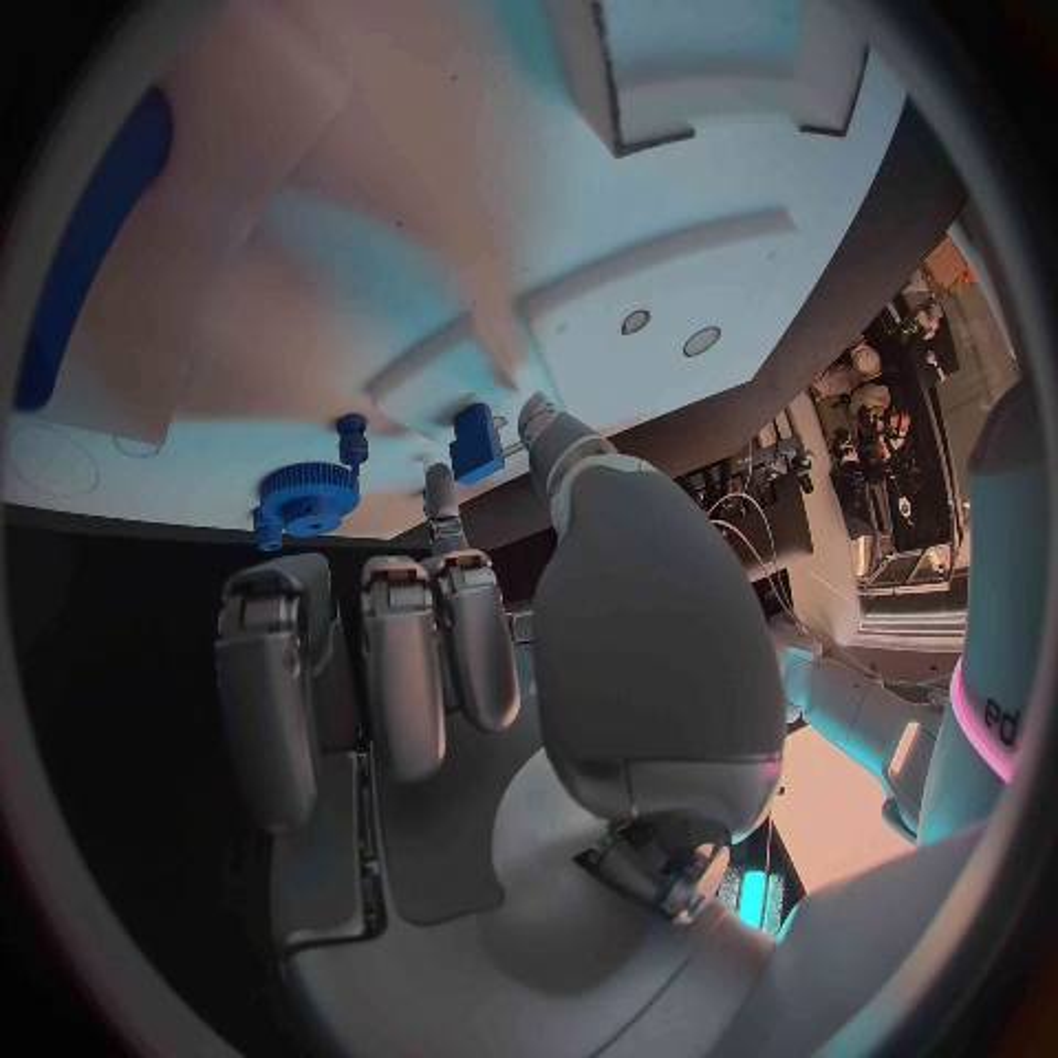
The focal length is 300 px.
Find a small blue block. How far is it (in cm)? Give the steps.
Pixel: (477, 441)
Endpoints: (452, 443), (501, 443)
Apparent size = 501 - 452 = 49 px
Real size ≈ 2.2 cm
Depth = focal length × real size / apparent size = 300 × 2.2 / 49 = 13.5 cm
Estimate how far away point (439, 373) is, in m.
0.10
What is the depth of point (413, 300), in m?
0.08
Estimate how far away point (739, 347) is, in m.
0.14
